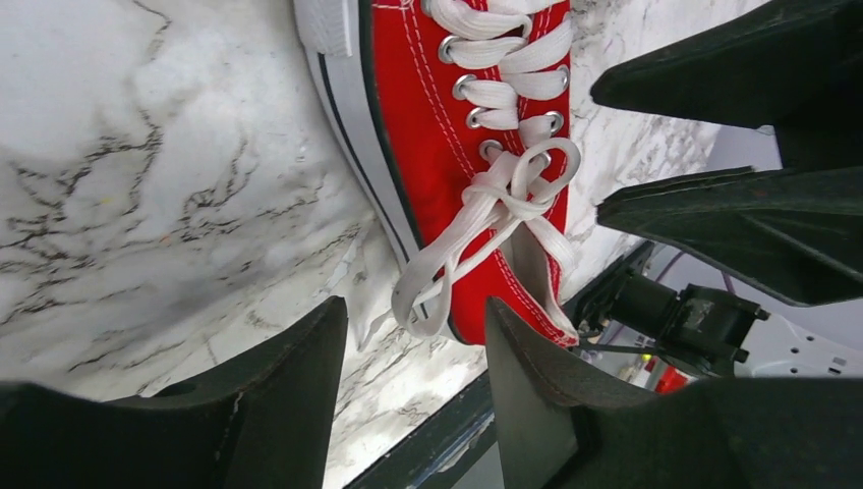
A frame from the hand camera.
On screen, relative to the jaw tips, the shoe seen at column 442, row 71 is higher.
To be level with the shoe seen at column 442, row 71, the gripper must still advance 1.9 in.
